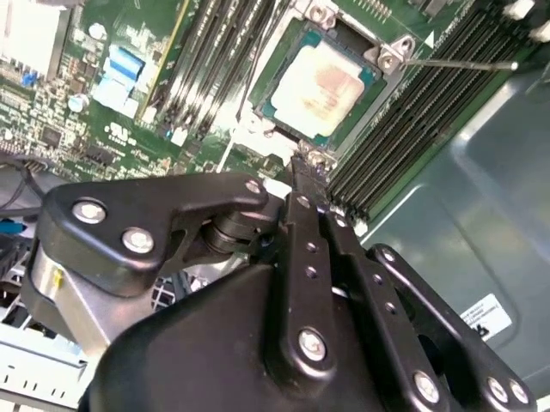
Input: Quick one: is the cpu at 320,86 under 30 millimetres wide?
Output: No.
